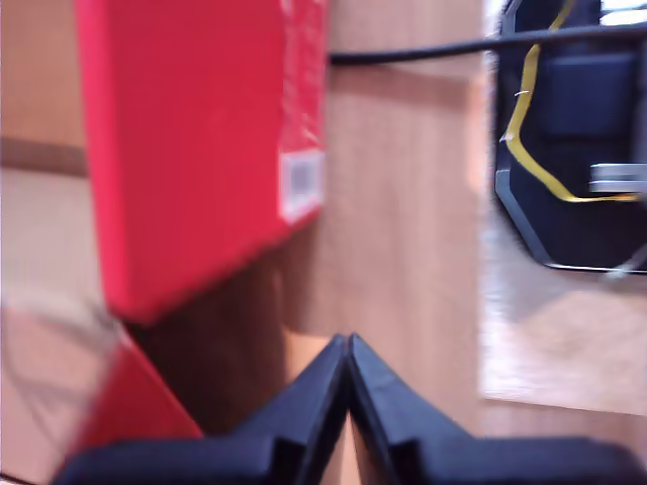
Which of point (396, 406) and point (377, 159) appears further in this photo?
point (377, 159)

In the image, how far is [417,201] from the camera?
0.18m

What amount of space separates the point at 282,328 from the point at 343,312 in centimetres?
3.1

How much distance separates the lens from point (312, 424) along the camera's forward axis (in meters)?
0.08

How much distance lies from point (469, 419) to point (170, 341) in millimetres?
145

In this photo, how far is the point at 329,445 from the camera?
97mm

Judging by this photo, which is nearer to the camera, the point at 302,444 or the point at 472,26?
the point at 302,444

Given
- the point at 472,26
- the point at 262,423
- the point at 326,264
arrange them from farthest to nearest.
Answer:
1. the point at 326,264
2. the point at 472,26
3. the point at 262,423

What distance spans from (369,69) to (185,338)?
151 mm

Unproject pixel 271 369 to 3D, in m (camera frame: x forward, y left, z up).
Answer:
(0.214, 0.030, -0.055)

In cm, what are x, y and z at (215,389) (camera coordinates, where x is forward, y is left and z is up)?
(22.7, 5.9, -6.8)

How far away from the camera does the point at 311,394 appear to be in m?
0.10

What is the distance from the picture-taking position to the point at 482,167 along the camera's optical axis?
6.59 inches

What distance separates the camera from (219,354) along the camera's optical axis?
222 mm

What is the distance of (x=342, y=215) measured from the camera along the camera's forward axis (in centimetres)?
18.7

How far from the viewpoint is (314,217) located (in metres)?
0.19

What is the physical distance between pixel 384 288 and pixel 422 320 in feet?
0.07

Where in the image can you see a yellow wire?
(539, 170)
